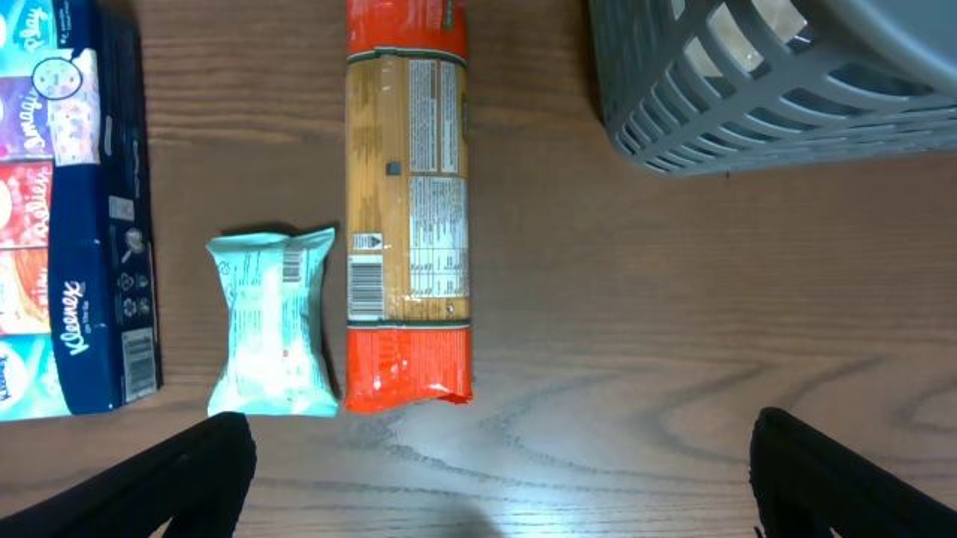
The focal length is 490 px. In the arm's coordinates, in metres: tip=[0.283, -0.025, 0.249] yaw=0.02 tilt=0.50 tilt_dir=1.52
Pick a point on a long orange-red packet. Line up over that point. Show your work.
Long orange-red packet: at (407, 156)
Spot straight below the gripper: (466, 332)
Offset right in the image ≈ -0.040 m
Offset up in the image ≈ 0.116 m
Image right, in the arm's axes = (cos(yaw), sin(yaw)) = (cos(0.02), sin(0.02)) = (1.000, 0.020)
Image up, in the arm's axes = (-sin(yaw), cos(yaw)) = (-0.020, 1.000)
Move = offset right · image right + offset up · image up = -0.040 · (1.000, 0.020) + 0.116 · (-0.020, 1.000) = (-0.042, 0.115) m
Target = tip + move = (0.283, -0.025) + (-0.042, 0.115) = (0.241, 0.090) m
Distance to move = √((-0.042)² + 0.115²) = 0.122 m
Lined up before moving (within 0.02 m)? 0.122 ≥ 0.02, so no
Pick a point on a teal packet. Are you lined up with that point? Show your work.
Teal packet: at (274, 380)
Spot straight below the gripper: (466, 332)
Offset right in the image ≈ -0.127 m
Offset up in the image ≈ -0.031 m
Image right, in the arm's axes = (cos(yaw), sin(yaw)) = (cos(0.02), sin(0.02)) = (1.000, 0.020)
Image up, in the arm's axes = (-sin(yaw), cos(yaw)) = (-0.020, 1.000)
Move = offset right · image right + offset up · image up = -0.127 · (1.000, 0.020) + (-0.031) · (-0.020, 1.000) = (-0.126, -0.034) m
Target = tip + move = (0.283, -0.025) + (-0.126, -0.034) = (0.157, -0.059) m
Distance to move = √((-0.126)² + (-0.034)²) = 0.131 m
Lined up (within 0.02 m)? 0.131 ≥ 0.02, so no
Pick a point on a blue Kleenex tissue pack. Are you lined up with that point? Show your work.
Blue Kleenex tissue pack: at (78, 298)
Spot straight below the gripper: (466, 332)
Offset right in the image ≈ -0.238 m
Offset up in the image ≈ 0.022 m
Image right, in the arm's axes = (cos(yaw), sin(yaw)) = (cos(0.02), sin(0.02)) = (1.000, 0.020)
Image up, in the arm's axes = (-sin(yaw), cos(yaw)) = (-0.020, 1.000)
Move = offset right · image right + offset up · image up = -0.238 · (1.000, 0.020) + 0.022 · (-0.020, 1.000) = (-0.238, 0.017) m
Target = tip + move = (0.283, -0.025) + (-0.238, 0.017) = (0.045, -0.008) m
Distance to move = √((-0.238)² + 0.017²) = 0.239 m
Lined up (within 0.02 m)? 0.239 ≥ 0.02, so no
